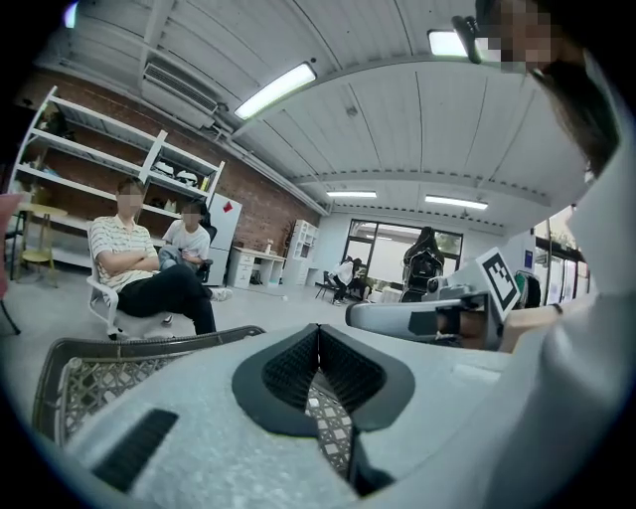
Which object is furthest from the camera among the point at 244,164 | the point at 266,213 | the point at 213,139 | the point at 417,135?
the point at 266,213

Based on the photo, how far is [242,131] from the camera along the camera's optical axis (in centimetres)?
196.1

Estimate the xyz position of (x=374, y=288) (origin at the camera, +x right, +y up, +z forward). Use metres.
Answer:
(1.771, -1.183, 4.449)

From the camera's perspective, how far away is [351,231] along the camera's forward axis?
196.39 inches

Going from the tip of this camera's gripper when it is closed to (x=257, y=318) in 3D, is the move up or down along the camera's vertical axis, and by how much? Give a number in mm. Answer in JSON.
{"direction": "down", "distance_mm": 838}

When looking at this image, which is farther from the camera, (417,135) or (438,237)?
(438,237)

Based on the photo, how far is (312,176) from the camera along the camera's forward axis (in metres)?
3.464

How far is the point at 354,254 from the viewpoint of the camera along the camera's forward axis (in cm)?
486.8

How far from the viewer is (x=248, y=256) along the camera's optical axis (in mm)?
2702

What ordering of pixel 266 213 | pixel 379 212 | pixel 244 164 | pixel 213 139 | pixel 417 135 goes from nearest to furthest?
pixel 417 135, pixel 213 139, pixel 244 164, pixel 266 213, pixel 379 212

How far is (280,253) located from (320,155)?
2649 millimetres

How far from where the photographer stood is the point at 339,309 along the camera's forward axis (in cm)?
305.2

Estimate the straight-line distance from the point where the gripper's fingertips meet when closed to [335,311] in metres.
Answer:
3.038

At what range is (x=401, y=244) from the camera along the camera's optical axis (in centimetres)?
426.4

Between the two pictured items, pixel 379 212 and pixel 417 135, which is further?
pixel 379 212

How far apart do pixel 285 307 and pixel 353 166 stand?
2.954 metres

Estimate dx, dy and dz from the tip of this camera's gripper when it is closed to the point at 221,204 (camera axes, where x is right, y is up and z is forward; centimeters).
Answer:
(-151.0, 78.5, 193.5)

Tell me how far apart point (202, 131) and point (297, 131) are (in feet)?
5.421

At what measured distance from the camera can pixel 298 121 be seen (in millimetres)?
1858

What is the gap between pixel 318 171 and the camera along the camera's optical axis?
322.6cm

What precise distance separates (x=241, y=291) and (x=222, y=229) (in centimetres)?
116.2

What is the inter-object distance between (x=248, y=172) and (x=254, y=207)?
78.1cm

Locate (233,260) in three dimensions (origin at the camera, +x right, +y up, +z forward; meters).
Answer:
(-1.622, -0.189, 2.649)

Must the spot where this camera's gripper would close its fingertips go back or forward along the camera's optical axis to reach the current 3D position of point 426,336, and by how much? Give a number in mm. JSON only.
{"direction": "back", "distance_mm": 20}

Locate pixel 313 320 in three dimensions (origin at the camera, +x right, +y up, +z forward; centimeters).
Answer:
(-6.4, -109.5, 222.8)

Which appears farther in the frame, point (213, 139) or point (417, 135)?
point (213, 139)

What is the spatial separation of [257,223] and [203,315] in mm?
2894
